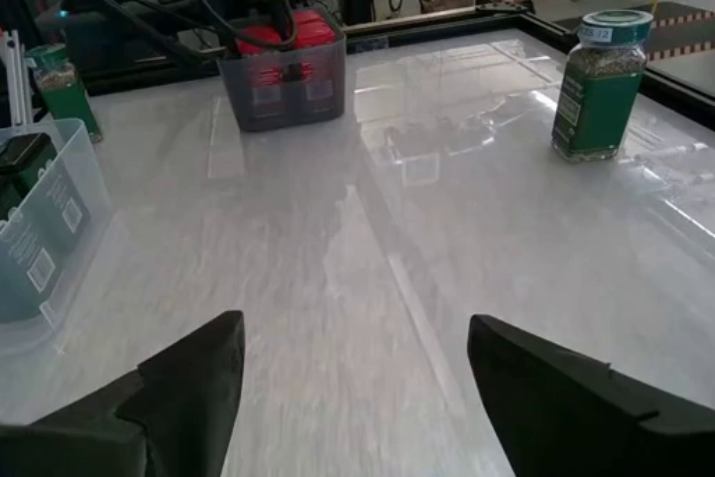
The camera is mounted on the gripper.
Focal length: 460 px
Tell me the horizontal and vertical moves to align the end effector with the green-lidded jar seen at (606, 60).
1. right by 0.21 metres, then up by 0.07 metres 2. left by 0.21 metres, then up by 0.07 metres 3. right by 0.21 metres, then down by 0.07 metres 4. left by 0.21 metres, then down by 0.07 metres
1
How far in front of the tool tip does the green-lidded jar seen at (606, 60) sit along the gripper's axis, ignoring sideways offset?
1. 0.15 metres 2. 0.28 metres
2
